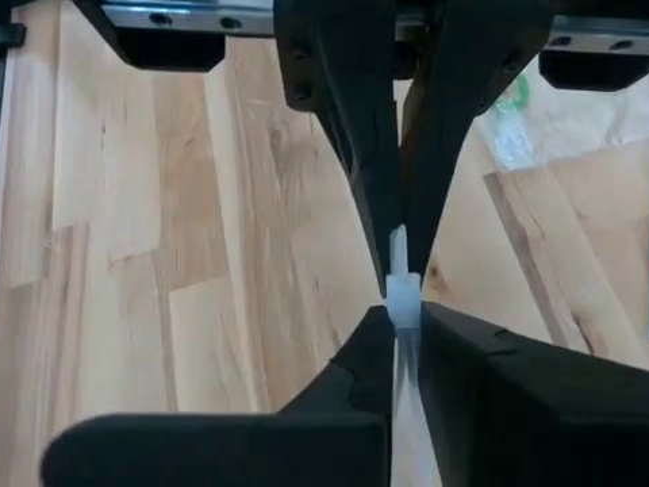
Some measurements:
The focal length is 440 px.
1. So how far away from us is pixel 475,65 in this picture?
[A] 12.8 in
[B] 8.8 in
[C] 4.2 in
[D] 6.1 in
C
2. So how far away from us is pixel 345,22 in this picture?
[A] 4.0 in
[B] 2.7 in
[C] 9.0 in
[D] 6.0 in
A
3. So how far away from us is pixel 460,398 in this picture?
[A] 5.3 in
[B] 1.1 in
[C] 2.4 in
C
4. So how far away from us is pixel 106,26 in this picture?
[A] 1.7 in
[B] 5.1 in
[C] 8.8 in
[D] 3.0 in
B
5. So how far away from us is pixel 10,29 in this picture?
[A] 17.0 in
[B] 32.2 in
A
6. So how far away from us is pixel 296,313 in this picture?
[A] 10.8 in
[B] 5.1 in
A
